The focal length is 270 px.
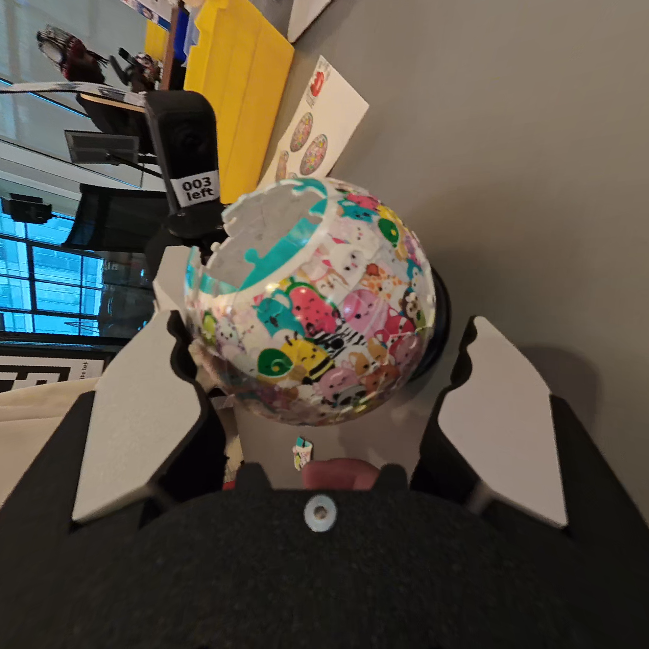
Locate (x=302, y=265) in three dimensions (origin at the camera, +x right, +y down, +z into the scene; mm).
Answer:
(-8, -21, 95)

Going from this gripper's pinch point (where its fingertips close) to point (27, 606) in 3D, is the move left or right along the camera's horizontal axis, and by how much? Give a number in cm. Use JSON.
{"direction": "left", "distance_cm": 4.5}

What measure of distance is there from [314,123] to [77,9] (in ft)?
16.815

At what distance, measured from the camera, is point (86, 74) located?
5.669 ft

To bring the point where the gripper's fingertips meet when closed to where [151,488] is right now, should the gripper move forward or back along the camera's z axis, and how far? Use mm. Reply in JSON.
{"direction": "back", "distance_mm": 87}

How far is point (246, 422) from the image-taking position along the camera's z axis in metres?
0.380

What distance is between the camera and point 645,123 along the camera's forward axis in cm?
10.8

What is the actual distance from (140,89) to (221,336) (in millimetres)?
2390

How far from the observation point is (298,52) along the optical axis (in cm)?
36.8

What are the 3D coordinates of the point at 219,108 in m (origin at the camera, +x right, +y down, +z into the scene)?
(-0.139, -0.286, 0.360)

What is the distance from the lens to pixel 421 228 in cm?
18.5

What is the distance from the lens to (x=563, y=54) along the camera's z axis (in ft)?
0.430

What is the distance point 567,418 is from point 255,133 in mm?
476

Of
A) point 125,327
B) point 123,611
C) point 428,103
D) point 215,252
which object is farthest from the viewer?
point 125,327

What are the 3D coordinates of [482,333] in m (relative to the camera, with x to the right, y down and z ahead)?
(0.060, 0.003, 0.103)

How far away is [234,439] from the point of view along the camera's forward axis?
43.1cm

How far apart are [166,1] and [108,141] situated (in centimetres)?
68.6

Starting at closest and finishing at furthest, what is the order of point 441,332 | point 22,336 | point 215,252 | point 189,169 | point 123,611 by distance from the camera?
point 123,611 → point 215,252 → point 441,332 → point 189,169 → point 22,336

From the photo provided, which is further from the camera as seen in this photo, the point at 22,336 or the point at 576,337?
the point at 22,336

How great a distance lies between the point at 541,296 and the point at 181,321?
0.163 m

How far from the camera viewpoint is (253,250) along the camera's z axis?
0.334 feet

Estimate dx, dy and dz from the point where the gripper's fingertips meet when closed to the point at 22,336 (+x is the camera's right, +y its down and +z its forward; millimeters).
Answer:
(-1433, 67, 1149)

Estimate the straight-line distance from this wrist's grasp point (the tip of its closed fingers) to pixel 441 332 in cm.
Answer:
7.5

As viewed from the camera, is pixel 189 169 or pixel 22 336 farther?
pixel 22 336

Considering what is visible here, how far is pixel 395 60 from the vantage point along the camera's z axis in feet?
0.724

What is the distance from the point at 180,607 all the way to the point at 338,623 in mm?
23

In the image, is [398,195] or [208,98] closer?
[398,195]
